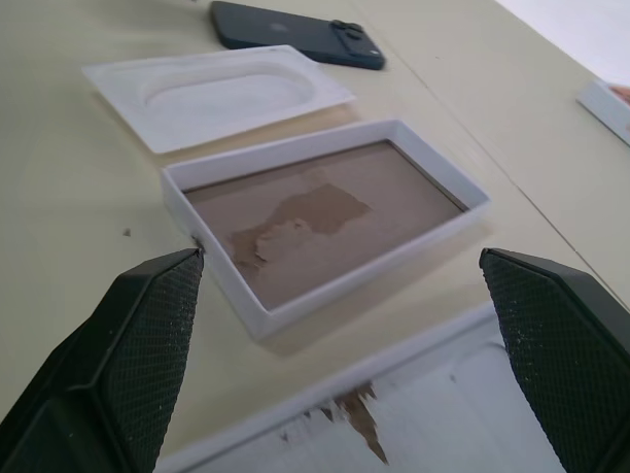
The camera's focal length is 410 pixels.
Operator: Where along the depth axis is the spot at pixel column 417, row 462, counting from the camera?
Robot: 16.0 centimeters.
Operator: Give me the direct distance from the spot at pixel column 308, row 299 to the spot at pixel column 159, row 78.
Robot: 18.6 centimeters.
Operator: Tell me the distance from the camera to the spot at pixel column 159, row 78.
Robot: 26.4 centimeters.
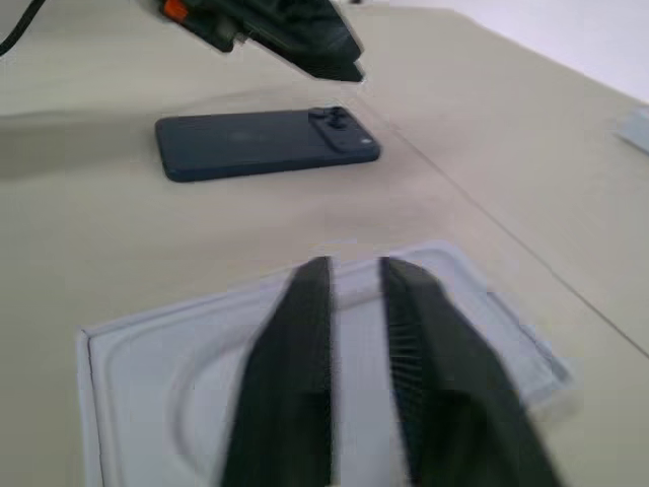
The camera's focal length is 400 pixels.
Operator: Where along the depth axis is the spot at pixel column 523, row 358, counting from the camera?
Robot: 18.1 centimeters.
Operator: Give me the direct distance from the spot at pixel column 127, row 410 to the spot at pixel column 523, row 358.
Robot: 16.6 centimeters.
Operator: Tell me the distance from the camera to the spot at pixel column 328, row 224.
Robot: 24.6 centimeters.
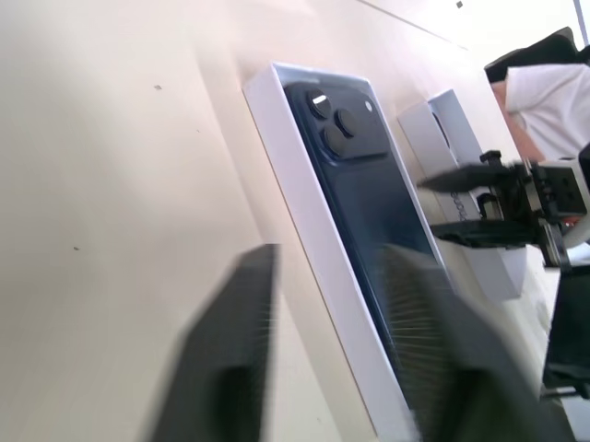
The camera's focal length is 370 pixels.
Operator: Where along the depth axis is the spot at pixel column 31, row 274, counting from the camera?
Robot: 9.5 centimeters.
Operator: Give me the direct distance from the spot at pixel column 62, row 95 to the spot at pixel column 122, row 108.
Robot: 1.9 centimeters.
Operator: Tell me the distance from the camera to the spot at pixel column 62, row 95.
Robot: 11.5 centimeters.
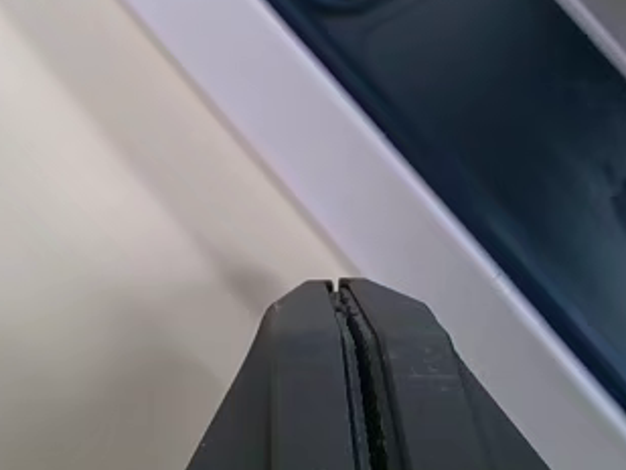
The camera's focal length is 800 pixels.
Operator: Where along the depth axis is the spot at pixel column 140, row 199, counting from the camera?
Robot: 11.4 centimeters.
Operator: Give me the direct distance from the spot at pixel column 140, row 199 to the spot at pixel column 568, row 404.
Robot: 6.6 centimeters.
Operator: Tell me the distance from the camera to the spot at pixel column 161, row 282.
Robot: 10.8 centimeters.
